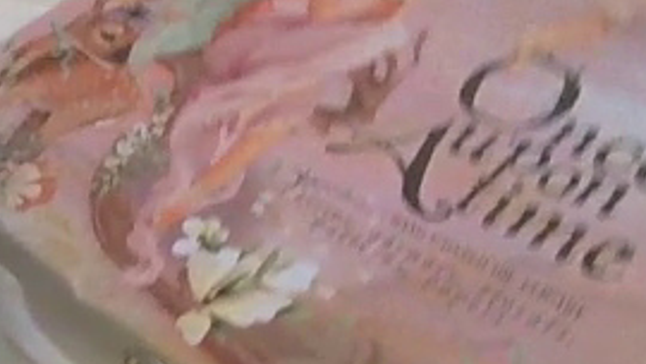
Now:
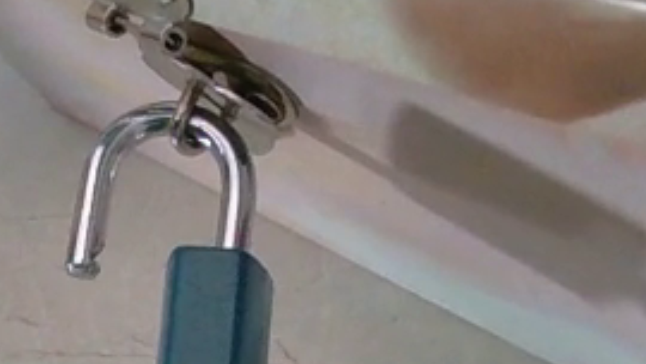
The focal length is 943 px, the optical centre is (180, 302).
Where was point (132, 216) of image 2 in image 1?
out of view
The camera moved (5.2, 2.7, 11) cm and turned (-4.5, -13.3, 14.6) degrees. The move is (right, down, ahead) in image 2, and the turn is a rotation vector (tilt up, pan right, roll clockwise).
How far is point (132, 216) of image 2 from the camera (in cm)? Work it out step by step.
Match in image 1: out of view, so can't triangulate
Depth by eye ≈ 19.2 cm
